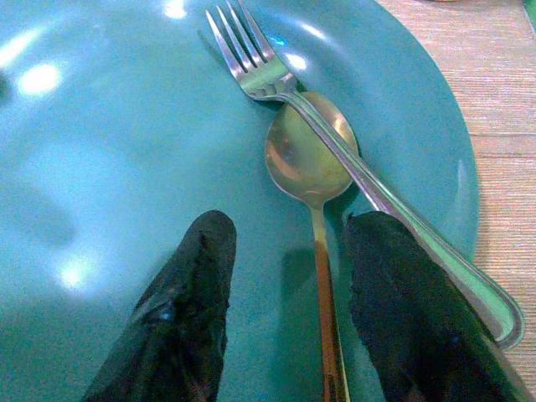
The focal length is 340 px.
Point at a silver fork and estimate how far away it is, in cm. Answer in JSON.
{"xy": [265, 79], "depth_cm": 15.0}
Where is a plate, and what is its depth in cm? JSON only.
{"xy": [132, 134], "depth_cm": 14.3}
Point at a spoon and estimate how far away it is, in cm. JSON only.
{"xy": [304, 167], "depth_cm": 13.0}
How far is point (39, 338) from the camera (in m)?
0.108
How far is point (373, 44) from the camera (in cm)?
14.3
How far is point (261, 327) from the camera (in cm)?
11.1
